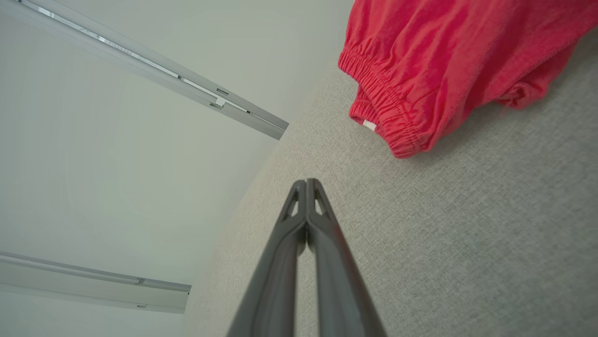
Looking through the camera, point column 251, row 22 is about 0.61 meters away.
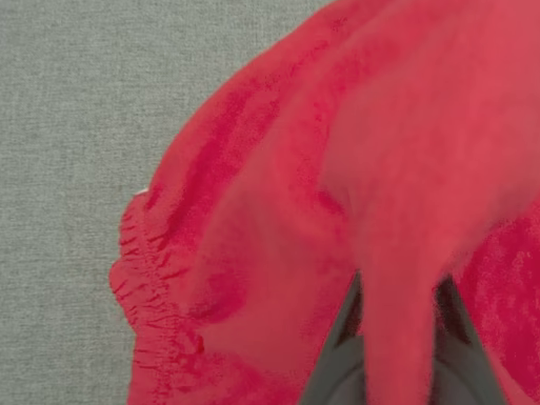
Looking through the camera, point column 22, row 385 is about 0.24 meters away.
